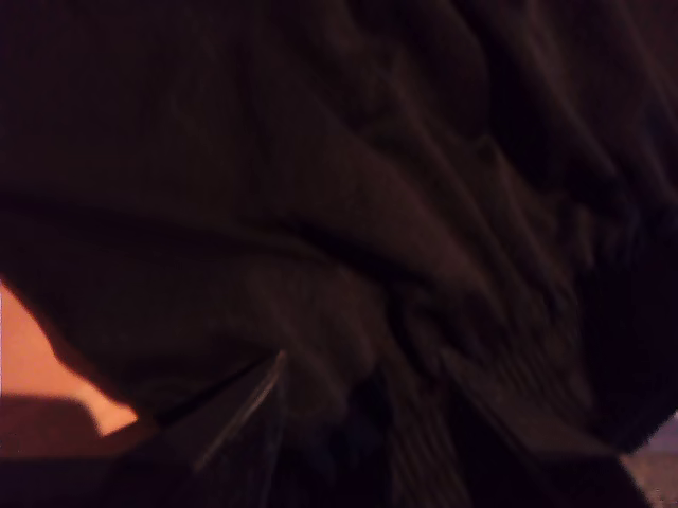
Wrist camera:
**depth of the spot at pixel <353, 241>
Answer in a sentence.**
The spot at pixel <353, 241> sits 17.9 cm from the camera.

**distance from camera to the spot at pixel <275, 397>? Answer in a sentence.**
The spot at pixel <275, 397> sits 11.6 cm from the camera.

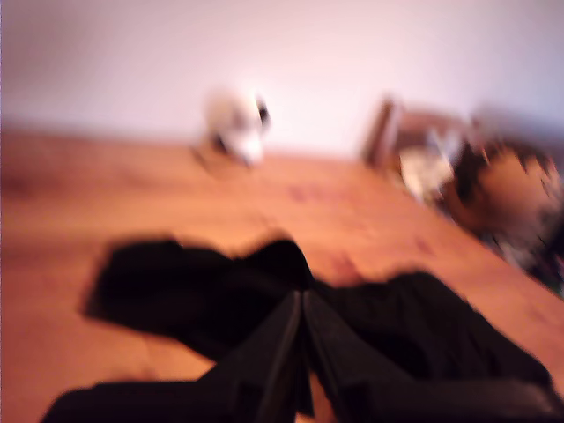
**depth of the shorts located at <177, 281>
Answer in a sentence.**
The shorts located at <177, 281> sits 38.3 cm from the camera.

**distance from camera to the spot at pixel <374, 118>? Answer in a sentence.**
The spot at pixel <374, 118> sits 101.5 cm from the camera.

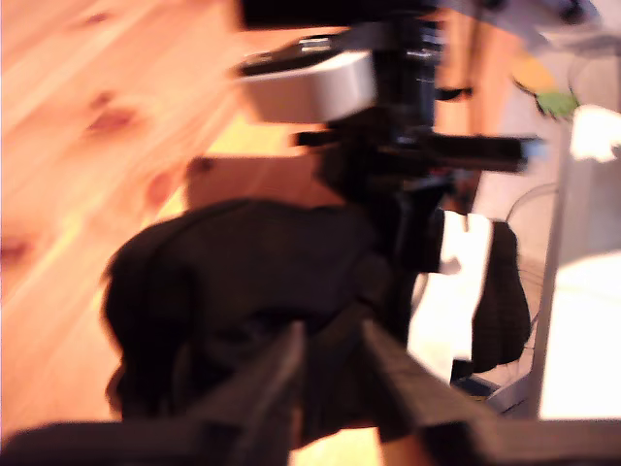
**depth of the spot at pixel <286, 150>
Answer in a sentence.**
The spot at pixel <286, 150> sits 39.1 cm from the camera.

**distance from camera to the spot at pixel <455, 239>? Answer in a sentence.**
The spot at pixel <455, 239> sits 26.8 cm from the camera.

